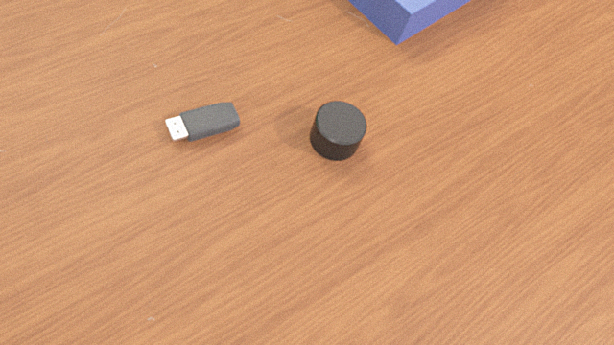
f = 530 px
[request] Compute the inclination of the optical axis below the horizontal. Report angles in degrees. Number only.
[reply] 59
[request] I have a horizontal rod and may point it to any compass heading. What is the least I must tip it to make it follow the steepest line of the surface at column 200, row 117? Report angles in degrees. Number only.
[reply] 0
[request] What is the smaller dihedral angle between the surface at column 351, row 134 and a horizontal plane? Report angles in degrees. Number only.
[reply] 0
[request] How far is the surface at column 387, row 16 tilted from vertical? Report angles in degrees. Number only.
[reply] 0
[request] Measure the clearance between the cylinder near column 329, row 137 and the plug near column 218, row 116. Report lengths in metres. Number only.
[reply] 0.044
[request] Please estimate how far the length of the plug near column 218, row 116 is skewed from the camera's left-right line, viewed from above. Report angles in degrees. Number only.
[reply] 26
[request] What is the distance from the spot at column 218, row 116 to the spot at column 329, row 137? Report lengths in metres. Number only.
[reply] 0.068
